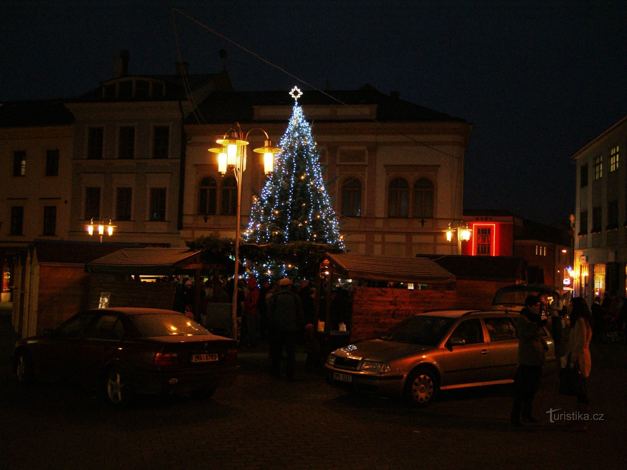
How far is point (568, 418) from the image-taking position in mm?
9452

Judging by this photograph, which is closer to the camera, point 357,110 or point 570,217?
point 357,110

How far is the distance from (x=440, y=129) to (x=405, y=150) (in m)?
2.16

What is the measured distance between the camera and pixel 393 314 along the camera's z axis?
14368 mm

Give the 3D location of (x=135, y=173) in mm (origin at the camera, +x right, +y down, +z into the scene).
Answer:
(-10530, -3672, 38470)

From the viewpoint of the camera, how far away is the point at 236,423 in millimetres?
8713

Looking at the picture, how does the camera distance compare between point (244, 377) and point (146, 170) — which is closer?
point (244, 377)

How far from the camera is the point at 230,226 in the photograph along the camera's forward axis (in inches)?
1465

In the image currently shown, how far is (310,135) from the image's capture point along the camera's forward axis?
27.6 metres

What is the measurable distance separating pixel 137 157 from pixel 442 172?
17.8 metres

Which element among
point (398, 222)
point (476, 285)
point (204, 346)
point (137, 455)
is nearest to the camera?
point (137, 455)

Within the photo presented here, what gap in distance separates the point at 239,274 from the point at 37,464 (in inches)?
664

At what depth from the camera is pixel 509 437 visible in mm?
8228

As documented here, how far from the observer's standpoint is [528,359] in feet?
28.8

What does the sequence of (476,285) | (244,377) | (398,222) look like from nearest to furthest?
(244,377), (476,285), (398,222)

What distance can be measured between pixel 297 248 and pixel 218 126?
22798mm

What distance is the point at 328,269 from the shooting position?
1612 centimetres

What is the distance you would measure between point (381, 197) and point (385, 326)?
2202 centimetres

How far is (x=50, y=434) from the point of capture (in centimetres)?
777

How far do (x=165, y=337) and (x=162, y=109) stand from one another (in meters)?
30.2

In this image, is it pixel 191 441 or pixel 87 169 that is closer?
pixel 191 441

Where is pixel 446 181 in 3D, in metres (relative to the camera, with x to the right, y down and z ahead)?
(7.26, -2.92, 35.12)

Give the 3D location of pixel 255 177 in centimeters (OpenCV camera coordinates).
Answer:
(-332, -331, 3731)
